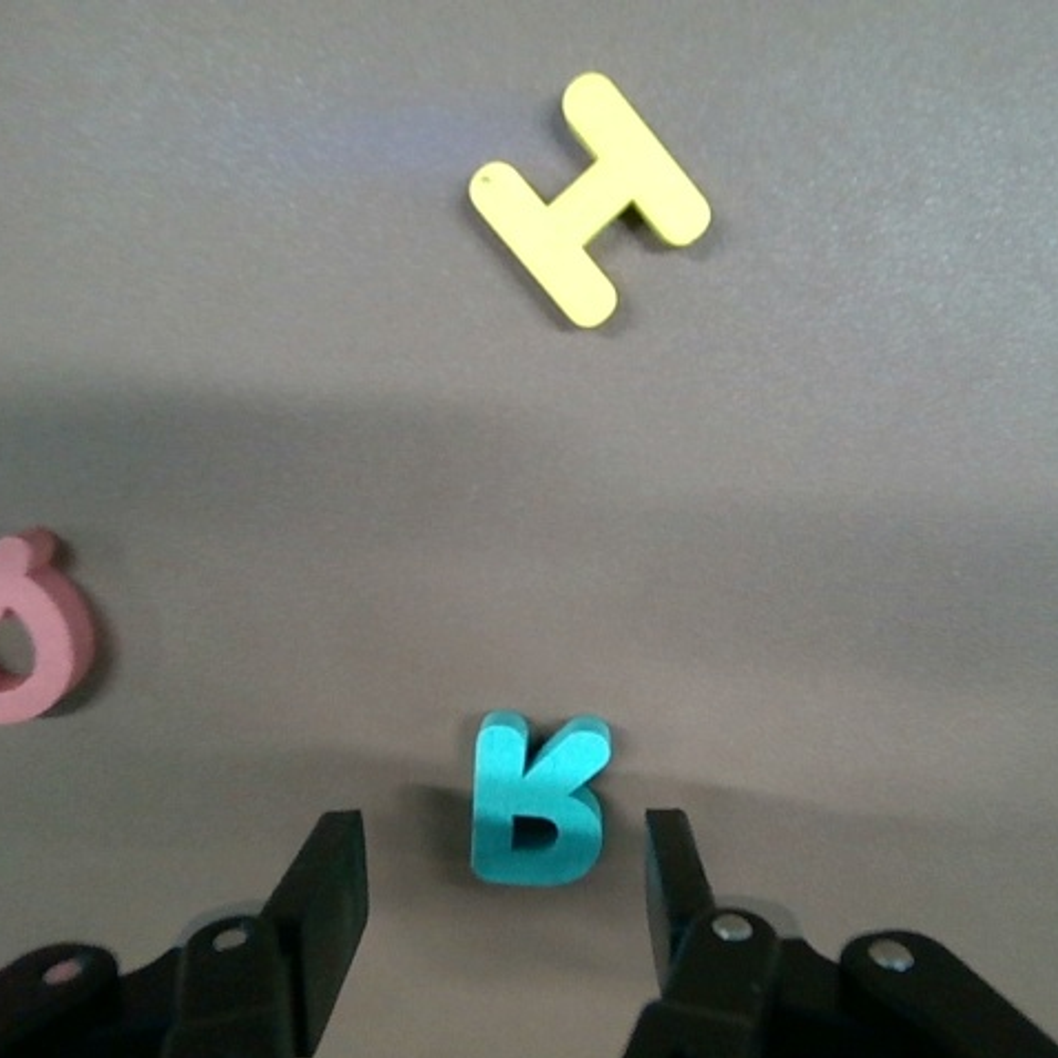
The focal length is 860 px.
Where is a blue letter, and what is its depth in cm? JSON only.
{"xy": [547, 797], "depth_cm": 16.4}
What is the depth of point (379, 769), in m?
0.172
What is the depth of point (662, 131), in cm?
14.5
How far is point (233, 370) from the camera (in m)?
0.156
